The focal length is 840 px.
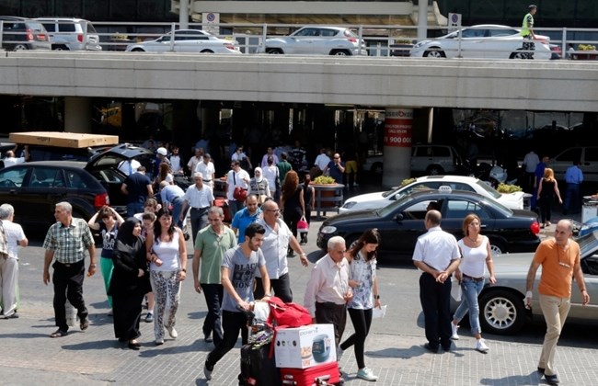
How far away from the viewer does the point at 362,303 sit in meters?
8.48

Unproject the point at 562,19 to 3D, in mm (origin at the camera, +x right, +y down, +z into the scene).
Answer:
(13002, -8555, 41375)

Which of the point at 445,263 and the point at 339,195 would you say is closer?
the point at 445,263

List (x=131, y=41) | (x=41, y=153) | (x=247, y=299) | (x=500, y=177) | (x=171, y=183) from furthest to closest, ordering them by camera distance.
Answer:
1. (x=131, y=41)
2. (x=500, y=177)
3. (x=41, y=153)
4. (x=171, y=183)
5. (x=247, y=299)

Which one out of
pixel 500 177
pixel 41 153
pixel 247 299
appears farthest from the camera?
pixel 500 177

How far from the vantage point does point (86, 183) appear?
15977mm

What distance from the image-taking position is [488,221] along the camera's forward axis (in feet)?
48.5

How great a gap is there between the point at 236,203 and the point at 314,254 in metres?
2.14

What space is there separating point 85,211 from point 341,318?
8740 mm

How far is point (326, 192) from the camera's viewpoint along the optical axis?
65.0 ft

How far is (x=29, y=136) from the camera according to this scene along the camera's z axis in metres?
18.3

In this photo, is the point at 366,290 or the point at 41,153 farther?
the point at 41,153

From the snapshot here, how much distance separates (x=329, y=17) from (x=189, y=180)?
2045 cm

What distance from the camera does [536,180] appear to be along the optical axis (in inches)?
854

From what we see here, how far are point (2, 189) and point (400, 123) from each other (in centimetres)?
1309

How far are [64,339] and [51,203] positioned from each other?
6.82 meters

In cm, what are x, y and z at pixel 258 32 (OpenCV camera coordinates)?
(-218, -855, 4469)

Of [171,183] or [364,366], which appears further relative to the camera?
[171,183]

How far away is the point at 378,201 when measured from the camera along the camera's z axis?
17266mm

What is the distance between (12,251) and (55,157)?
8.22 meters

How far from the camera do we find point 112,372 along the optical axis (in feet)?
28.2

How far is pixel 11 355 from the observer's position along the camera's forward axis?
9.09 metres

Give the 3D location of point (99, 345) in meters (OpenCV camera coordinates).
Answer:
(-2.26, 1.73, 9.52)
